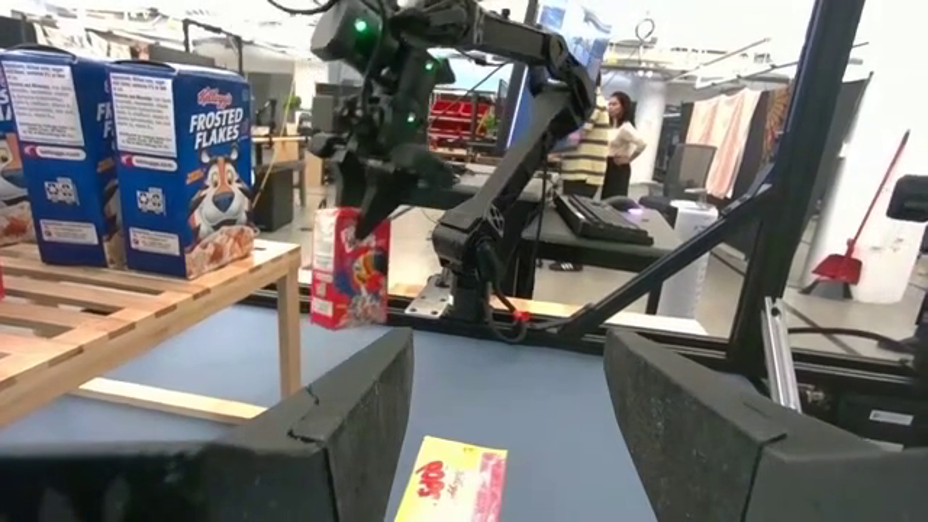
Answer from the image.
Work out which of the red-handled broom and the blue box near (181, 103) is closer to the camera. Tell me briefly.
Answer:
The blue box is the nearer one.
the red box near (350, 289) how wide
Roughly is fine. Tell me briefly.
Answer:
About 0.08 metres, judging by the image.
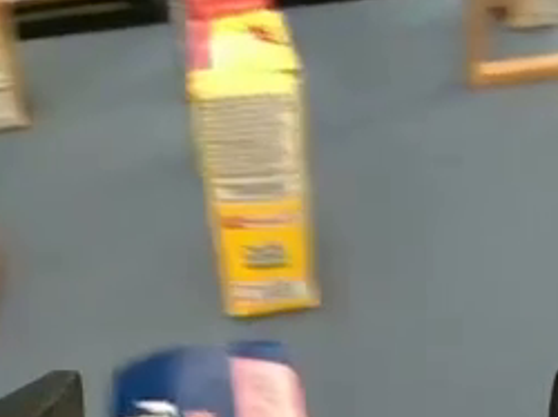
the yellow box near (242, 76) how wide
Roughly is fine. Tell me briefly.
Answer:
About 0.04 metres, judging by the image.
